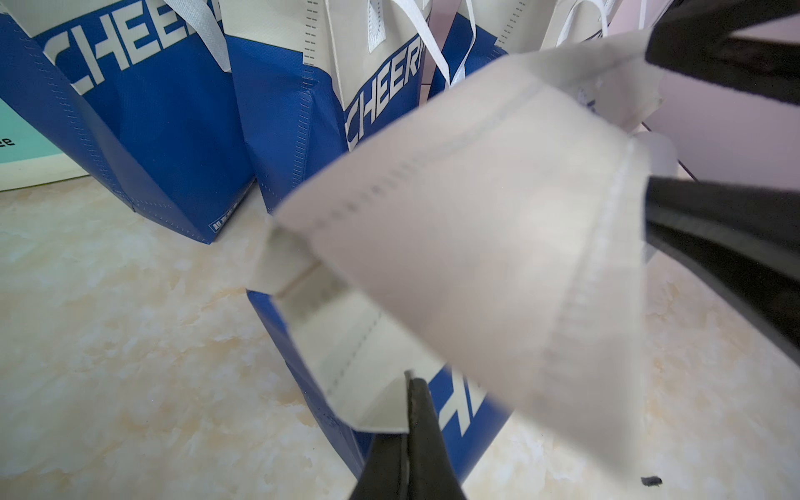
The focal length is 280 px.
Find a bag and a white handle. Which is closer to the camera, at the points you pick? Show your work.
Bag: at (326, 61), depth ≈ 15.5 cm
White handle: at (206, 21), depth ≈ 18.0 cm
Depths: 15.5 < 18.0
Closer to the camera: bag
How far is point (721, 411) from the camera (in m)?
0.297
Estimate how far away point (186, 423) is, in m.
0.230
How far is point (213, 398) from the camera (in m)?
0.240
